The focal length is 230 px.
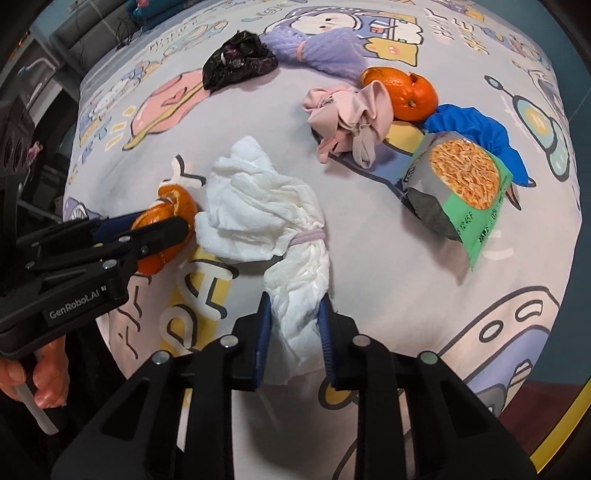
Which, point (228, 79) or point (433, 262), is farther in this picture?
point (228, 79)

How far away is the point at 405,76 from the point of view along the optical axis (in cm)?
13.2

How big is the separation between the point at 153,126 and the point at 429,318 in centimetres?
33.7

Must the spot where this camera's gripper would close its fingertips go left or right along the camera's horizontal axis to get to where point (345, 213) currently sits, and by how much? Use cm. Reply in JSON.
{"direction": "right", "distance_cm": 3.1}

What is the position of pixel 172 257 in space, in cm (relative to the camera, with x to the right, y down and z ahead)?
(-8.8, 1.3, 14.6)

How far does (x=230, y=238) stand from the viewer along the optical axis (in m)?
0.12

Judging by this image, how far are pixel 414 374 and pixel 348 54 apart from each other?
233mm

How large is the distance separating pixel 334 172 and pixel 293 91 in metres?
0.11

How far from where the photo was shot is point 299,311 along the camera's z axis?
0.354 ft

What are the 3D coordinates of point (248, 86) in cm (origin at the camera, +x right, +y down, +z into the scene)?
(-5.2, -16.8, 20.3)

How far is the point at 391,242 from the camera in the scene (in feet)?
0.42

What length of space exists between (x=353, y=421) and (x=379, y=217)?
0.420 feet

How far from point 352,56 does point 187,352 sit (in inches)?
10.76

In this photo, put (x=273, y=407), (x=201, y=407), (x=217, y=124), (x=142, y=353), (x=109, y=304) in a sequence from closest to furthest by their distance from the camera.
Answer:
(x=201, y=407)
(x=109, y=304)
(x=273, y=407)
(x=142, y=353)
(x=217, y=124)

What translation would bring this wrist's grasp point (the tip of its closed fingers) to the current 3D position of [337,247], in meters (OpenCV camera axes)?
(0.024, -0.032, 0.005)

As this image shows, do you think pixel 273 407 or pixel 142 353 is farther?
pixel 142 353

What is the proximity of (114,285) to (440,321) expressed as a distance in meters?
0.17

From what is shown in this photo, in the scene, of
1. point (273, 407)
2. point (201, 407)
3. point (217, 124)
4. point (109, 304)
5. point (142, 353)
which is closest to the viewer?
point (201, 407)

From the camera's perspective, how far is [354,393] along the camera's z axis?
0.343ft

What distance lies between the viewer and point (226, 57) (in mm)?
170

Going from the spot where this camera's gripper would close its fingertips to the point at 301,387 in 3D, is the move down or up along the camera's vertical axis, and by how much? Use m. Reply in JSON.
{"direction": "down", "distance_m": 0.048}

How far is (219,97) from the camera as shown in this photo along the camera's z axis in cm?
20.5

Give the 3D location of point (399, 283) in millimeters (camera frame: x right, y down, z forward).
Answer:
(61, 25, 121)

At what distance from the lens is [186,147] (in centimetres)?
18.7

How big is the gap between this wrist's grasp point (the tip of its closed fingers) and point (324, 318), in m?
0.04

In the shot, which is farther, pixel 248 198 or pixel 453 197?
pixel 248 198

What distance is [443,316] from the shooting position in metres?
0.11
